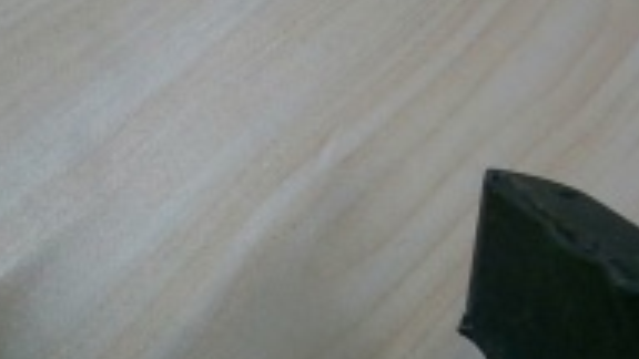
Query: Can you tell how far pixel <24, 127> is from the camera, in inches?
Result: 4.8 inches
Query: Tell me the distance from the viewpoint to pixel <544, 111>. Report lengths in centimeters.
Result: 16.0 centimeters
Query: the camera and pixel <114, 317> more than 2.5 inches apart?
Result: yes
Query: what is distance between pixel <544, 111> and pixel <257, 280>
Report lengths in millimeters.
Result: 73 millimeters
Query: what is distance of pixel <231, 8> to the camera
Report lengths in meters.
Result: 0.147 meters
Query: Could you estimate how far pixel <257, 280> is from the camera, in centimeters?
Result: 12.4 centimeters
